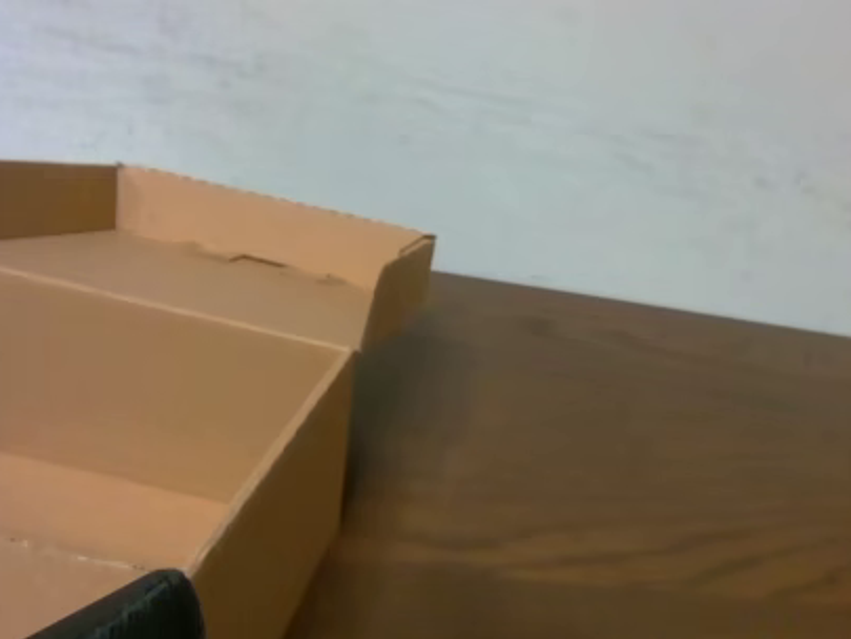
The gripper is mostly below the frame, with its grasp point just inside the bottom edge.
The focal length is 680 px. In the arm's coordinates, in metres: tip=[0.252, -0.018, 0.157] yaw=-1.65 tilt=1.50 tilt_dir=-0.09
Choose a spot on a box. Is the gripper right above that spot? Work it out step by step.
Box: pixel (122, 318)
Where the gripper would land: below the image
Offset right in the image ~ -0.162 m
Offset up in the image ~ 0.197 m
Image right, in the arm's axes = (cos(yaw), sin(yaw)) = (cos(-1.65), sin(-1.65)) = (-0.079, -0.997)
Image up, in the arm's axes = (-sin(yaw), cos(yaw)) = (0.997, -0.079)
Move = offset right * image right + offset up * image up = -0.162 * (-0.079, -0.997) + 0.197 * (0.997, -0.079) = (0.209, 0.146) m
New position = tip + move = (0.252, -0.018) + (0.209, 0.146) = (0.461, 0.128) m
Distance to move = sqrt(0.209**2 + 0.146**2) = 0.255 m
Lined up (within 0.02 m)? 0.255 >= 0.02, so no
